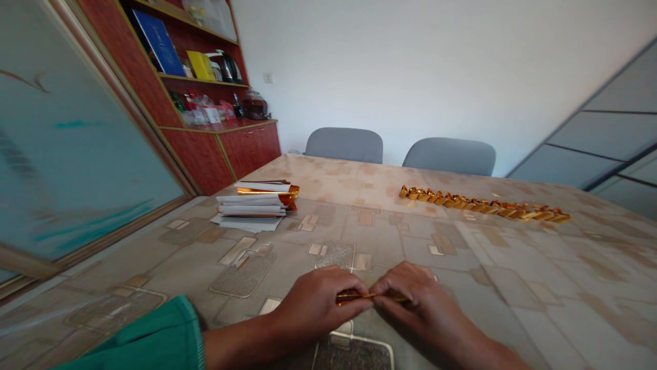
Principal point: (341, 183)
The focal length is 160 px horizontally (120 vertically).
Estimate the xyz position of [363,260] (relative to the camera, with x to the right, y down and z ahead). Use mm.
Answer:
(41, 190, 299)

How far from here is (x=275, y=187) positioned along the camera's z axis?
393 mm

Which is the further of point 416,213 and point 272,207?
point 416,213

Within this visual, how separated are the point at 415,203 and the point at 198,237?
0.54 metres

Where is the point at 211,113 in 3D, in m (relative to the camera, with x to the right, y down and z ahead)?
(-0.946, -0.672, 1.177)

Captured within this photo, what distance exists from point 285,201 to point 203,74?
4.783 ft

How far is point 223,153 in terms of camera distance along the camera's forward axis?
1.15m

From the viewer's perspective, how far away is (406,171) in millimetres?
716

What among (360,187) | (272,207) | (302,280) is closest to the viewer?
(302,280)

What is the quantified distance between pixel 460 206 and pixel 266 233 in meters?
0.52

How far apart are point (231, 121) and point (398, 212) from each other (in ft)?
5.84

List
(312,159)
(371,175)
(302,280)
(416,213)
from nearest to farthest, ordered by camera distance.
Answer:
(302,280) → (416,213) → (371,175) → (312,159)

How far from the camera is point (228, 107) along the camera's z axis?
4.678 feet

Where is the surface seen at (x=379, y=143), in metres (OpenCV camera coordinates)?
(0.202, -0.273, 0.856)

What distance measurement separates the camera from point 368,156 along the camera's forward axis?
0.85m

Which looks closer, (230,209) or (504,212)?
(230,209)

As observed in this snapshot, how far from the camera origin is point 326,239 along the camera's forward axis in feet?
1.10

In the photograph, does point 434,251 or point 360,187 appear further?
point 360,187

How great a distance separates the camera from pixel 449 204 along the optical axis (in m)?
0.48

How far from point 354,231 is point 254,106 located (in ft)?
5.59

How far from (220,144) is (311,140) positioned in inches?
28.37

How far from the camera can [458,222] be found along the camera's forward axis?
1.380 feet

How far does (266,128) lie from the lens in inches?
60.32
